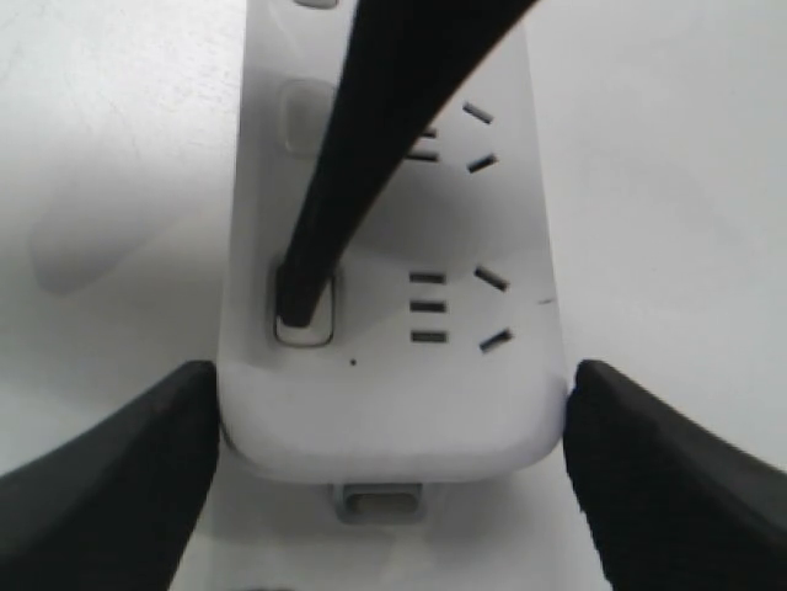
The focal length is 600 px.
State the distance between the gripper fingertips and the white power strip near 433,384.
Approx. 1.5 cm
